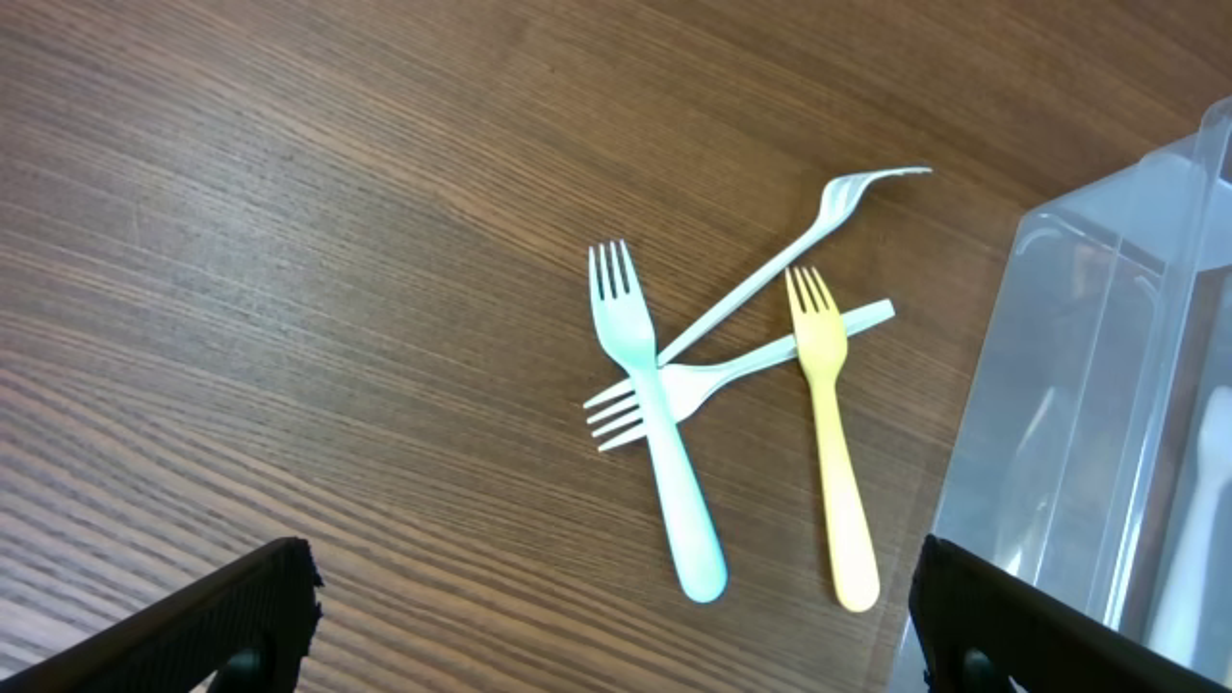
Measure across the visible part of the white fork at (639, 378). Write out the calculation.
Physical span ≈ 15.8 cm
Endpoints: (600, 247), (707, 601)
Span in pixels = √((707 − 600)² + (601 − 247)²) = 370 px
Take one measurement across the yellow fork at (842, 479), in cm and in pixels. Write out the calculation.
Physical span ≈ 15.9 cm
Endpoints: (809, 267), (864, 611)
Span in pixels = √((864 − 809)² + (611 − 267)²) = 348 px
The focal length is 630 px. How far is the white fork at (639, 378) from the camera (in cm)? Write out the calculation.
Depth = focal length × physical span ÷ span in pixels = 630 × 15.8 ÷ 370 = 26.9 cm
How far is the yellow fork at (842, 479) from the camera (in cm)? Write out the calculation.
Depth = focal length × physical span ÷ span in pixels = 630 × 15.9 ÷ 348 = 28.8 cm
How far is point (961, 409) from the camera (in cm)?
31.0
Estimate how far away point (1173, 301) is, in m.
0.227
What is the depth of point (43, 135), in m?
0.236
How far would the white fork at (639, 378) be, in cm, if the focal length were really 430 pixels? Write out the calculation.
Depth = focal length × physical span ÷ span in pixels = 430 × 15.8 ÷ 370 = 18.4 cm
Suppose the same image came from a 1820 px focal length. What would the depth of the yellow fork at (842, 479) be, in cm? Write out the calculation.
Depth = focal length × physical span ÷ span in pixels = 1820 × 15.9 ÷ 348 = 83.2 cm
